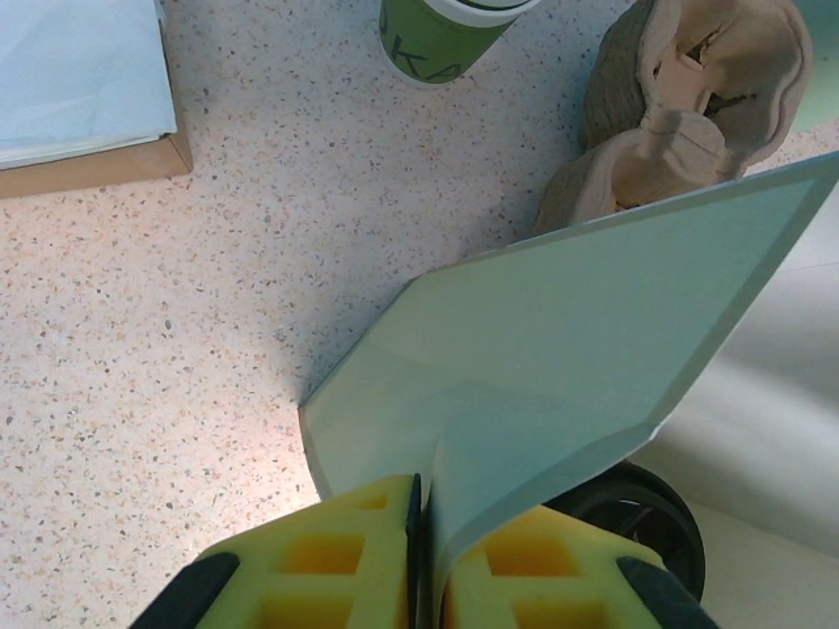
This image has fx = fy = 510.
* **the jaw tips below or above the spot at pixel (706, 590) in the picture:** Above.
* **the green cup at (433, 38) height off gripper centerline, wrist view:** Up: 3.2 inches.
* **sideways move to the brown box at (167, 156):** Left: 5.4 inches.
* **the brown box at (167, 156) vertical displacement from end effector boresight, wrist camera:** Up: 1.0 inches.
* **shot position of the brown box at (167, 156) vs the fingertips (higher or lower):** Higher.
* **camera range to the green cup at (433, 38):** 10.5 inches.
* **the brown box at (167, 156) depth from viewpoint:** 10.5 inches.
